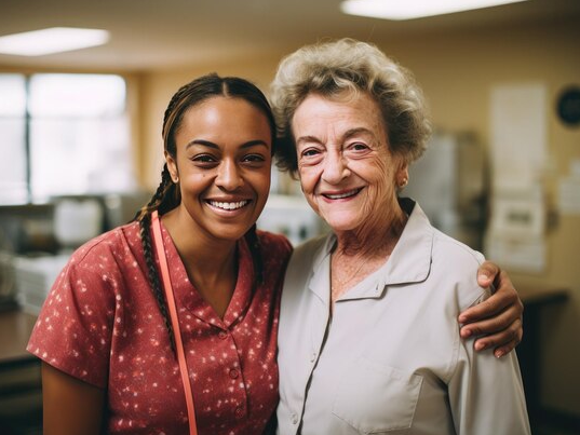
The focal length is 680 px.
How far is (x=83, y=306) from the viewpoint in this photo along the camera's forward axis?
1.48m

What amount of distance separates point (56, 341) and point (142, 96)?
758 cm

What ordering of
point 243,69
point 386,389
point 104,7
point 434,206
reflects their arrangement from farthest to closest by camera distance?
1. point 243,69
2. point 434,206
3. point 104,7
4. point 386,389

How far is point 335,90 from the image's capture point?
163 cm

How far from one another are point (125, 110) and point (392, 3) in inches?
213

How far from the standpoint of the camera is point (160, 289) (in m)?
1.59

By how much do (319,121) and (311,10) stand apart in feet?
9.01

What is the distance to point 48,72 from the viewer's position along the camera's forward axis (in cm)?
789

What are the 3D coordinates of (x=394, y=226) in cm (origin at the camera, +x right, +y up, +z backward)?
(26, -2, -170)

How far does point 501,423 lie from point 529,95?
145 inches

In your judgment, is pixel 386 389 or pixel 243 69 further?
pixel 243 69

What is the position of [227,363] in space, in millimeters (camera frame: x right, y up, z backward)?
(-147, -342, -1599)

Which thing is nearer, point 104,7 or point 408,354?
point 408,354

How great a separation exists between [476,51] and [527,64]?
17.1 inches

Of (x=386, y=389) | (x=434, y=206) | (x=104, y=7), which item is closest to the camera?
(x=386, y=389)

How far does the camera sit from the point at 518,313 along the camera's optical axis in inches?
59.3

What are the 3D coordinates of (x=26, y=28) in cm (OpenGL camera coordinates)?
(-189, 136, -488)

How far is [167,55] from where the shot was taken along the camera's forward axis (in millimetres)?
6752

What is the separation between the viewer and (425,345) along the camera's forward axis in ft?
4.75

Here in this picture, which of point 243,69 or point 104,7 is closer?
point 104,7

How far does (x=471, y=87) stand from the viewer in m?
5.03

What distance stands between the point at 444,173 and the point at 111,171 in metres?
5.12

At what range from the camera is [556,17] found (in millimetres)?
4388
